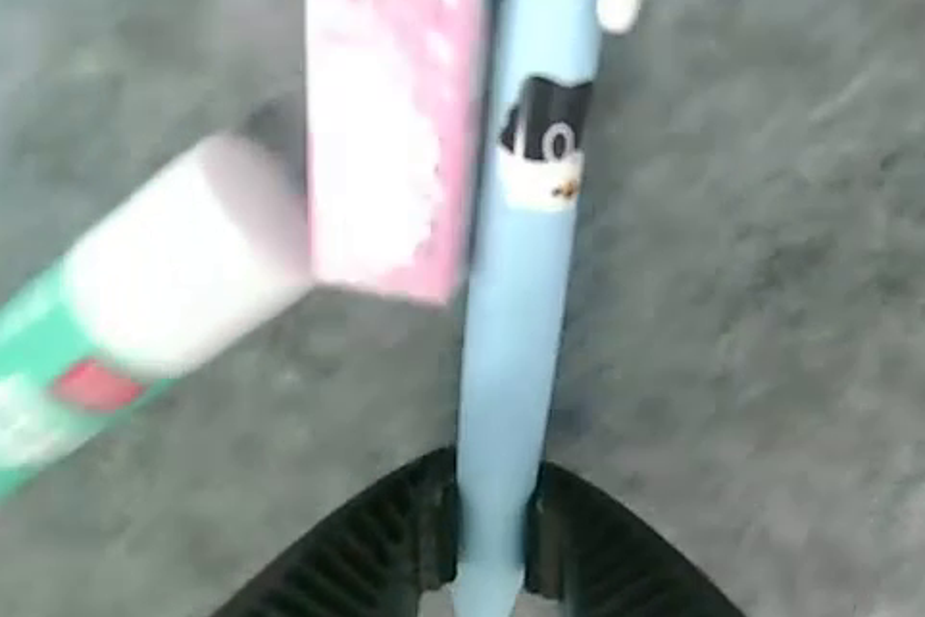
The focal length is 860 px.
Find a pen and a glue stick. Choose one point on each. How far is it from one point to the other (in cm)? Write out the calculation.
Pen: at (527, 231), depth ~ 9.0 cm
Glue stick: at (108, 348), depth ~ 9.9 cm
Difference in the image plane ~ 4.9 cm
Depth difference = 9.9 - 9.0 = 0.9 cm
Straight-line distance = sqrt(difference in the image plane**2 + depth difference**2) = sqrt(4.9**2 + 0.9**2) = 5.0 cm
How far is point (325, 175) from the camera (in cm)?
8.5
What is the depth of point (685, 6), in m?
0.09
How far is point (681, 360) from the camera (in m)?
0.11
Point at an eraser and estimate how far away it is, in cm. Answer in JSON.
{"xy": [397, 79], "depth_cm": 8.1}
